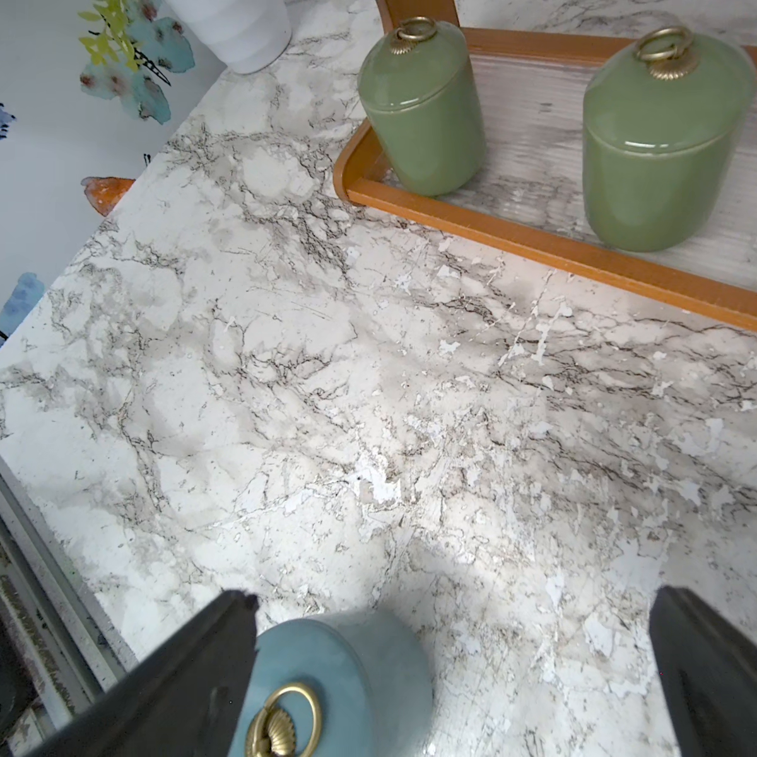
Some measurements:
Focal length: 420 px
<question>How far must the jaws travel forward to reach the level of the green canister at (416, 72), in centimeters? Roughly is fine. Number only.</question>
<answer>24</answer>
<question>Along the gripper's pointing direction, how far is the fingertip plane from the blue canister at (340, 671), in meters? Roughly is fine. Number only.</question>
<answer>0.04</answer>
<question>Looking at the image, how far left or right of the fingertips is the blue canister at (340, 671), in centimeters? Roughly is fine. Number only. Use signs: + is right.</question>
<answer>-4</answer>
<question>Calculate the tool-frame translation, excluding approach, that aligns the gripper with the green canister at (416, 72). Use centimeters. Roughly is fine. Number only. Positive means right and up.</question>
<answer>-2, 13</answer>
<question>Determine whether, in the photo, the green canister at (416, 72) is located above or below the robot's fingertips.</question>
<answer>above</answer>
